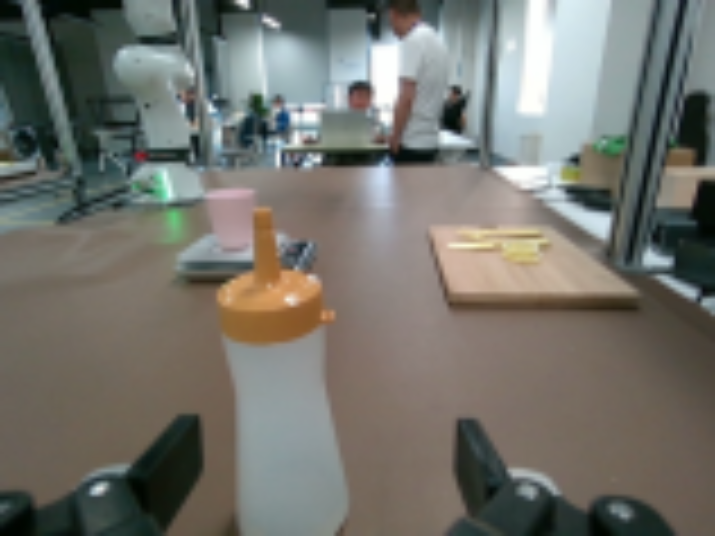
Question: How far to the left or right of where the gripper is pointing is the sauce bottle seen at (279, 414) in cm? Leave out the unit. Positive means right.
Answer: -3

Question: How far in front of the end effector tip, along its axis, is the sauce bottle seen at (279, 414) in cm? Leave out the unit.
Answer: 6

